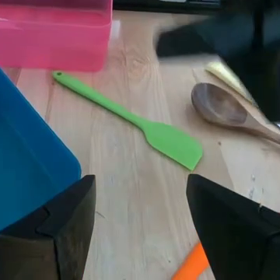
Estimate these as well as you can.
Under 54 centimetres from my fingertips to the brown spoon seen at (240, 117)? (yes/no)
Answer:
yes
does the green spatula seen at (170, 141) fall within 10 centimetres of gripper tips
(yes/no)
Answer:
no
